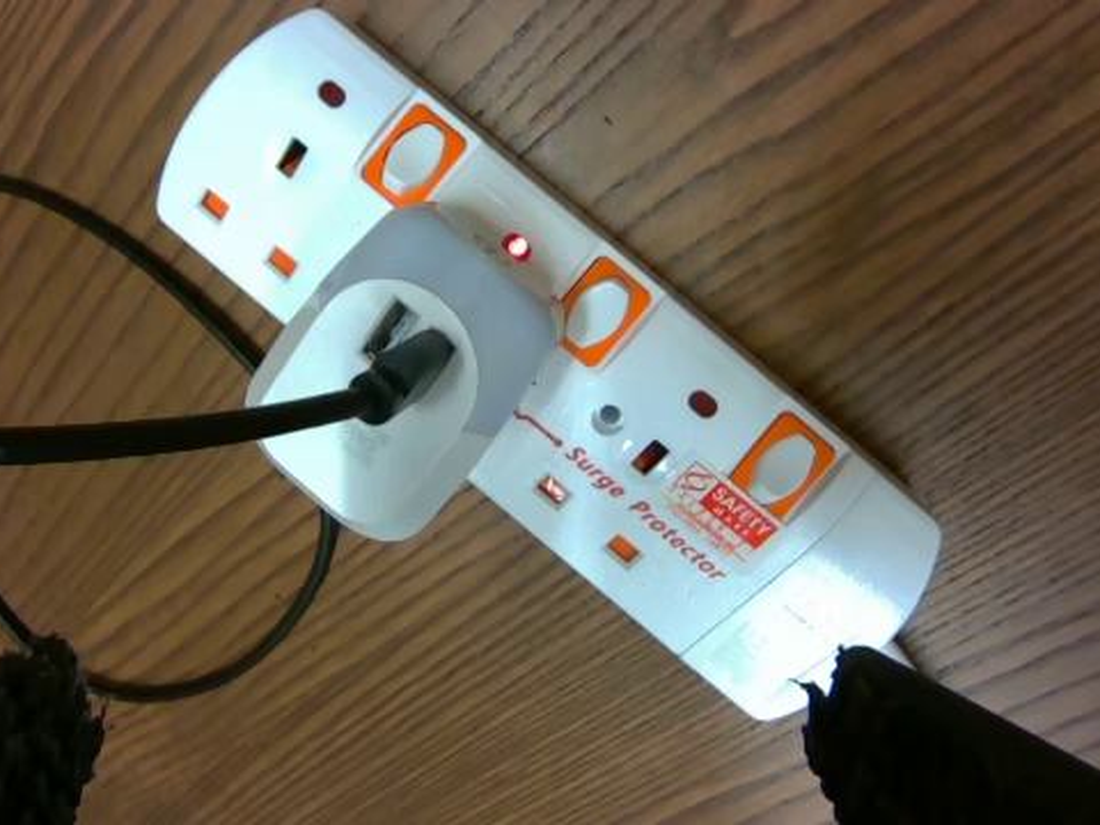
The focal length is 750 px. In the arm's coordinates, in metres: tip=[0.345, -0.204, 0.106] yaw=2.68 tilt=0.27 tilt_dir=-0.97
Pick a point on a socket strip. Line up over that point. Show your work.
Socket strip: pixel (668, 468)
Spot straight below the gripper: (558, 450)
Offset right in the image ~ 0.025 m
Offset up in the image ~ -0.002 m
Image right, in the arm's axes = (cos(yaw), sin(yaw)) = (cos(2.68), sin(2.68)) = (-0.895, 0.445)
Image up, in the arm's axes = (-sin(yaw), cos(yaw)) = (-0.445, -0.895)
Move = offset right * image right + offset up * image up = 0.025 * (-0.895, 0.445) + (-0.002) * (-0.445, -0.895) = (-0.021, 0.013) m
Target = tip + move = (0.345, -0.204) + (-0.021, 0.013) = (0.324, -0.191) m
Distance to move = sqrt((-0.021)**2 + 0.013**2) = 0.025 m
Already lined up (within 0.02 m)? 0.025 >= 0.02, so no
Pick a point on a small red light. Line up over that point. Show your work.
Small red light: pixel (525, 248)
Spot straight below the gripper: (558, 450)
Offset right in the image ~ -0.009 m
Offset up in the image ~ 0.047 m
Image right, in the arm's axes = (cos(yaw), sin(yaw)) = (cos(2.68), sin(2.68)) = (-0.895, 0.445)
Image up, in the arm's axes = (-sin(yaw), cos(yaw)) = (-0.445, -0.895)
Move = offset right * image right + offset up * image up = -0.009 * (-0.895, 0.445) + 0.047 * (-0.445, -0.895) = (-0.013, -0.046) m
Target = tip + move = (0.345, -0.204) + (-0.013, -0.046) = (0.332, -0.250) m
Distance to move = sqrt((-0.013)**2 + (-0.046)**2) = 0.048 m
Already lined up (within 0.02 m)? 0.048 >= 0.02, so no
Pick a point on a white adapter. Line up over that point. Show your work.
White adapter: pixel (413, 283)
Spot straight below the gripper: (558, 450)
Offset right in the image ~ -0.025 m
Offset up in the image ~ 0.043 m
Image right, in the arm's axes = (cos(yaw), sin(yaw)) = (cos(2.68), sin(2.68)) = (-0.895, 0.445)
Image up, in the arm's axes = (-sin(yaw), cos(yaw)) = (-0.445, -0.895)
Move = offset right * image right + offset up * image up = -0.025 * (-0.895, 0.445) + 0.043 * (-0.445, -0.895) = (0.003, -0.050) m
Target = tip + move = (0.345, -0.204) + (0.003, -0.050) = (0.348, -0.254) m
Distance to move = sqrt(0.003**2 + (-0.050)**2) = 0.050 m
Already lined up (within 0.02 m)? 0.050 >= 0.02, so no
